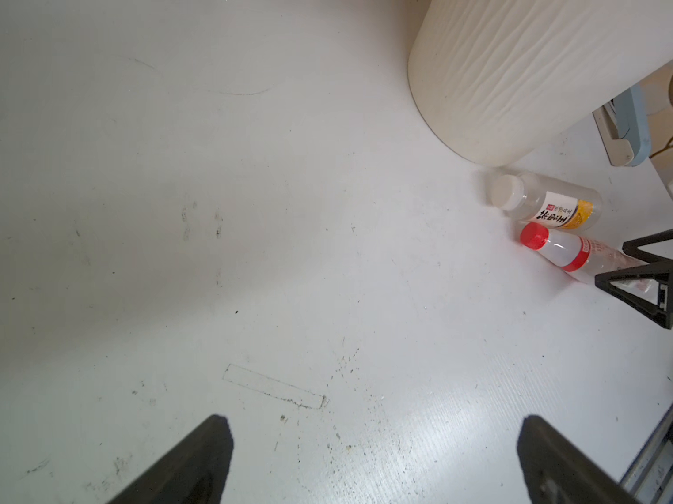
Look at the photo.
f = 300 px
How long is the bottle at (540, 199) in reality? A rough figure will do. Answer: 150 millimetres or so.
